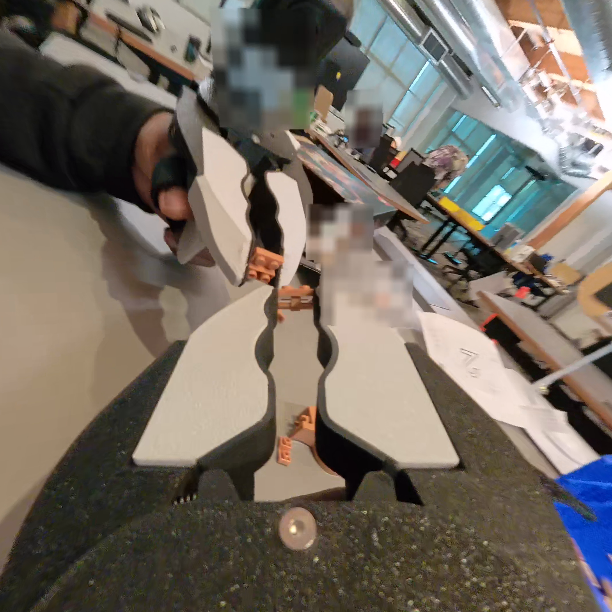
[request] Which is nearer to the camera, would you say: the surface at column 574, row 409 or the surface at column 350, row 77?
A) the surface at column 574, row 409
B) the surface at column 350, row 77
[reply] A) the surface at column 574, row 409
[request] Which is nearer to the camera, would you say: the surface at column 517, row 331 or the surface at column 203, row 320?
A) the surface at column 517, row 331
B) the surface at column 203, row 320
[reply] B) the surface at column 203, row 320
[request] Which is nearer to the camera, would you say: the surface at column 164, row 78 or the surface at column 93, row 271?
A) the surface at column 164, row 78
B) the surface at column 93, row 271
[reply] B) the surface at column 93, row 271
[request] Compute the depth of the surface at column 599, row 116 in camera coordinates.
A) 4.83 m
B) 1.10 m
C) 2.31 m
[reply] A) 4.83 m
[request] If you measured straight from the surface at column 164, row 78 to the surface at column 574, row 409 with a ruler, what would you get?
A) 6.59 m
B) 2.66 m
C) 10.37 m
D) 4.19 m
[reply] B) 2.66 m
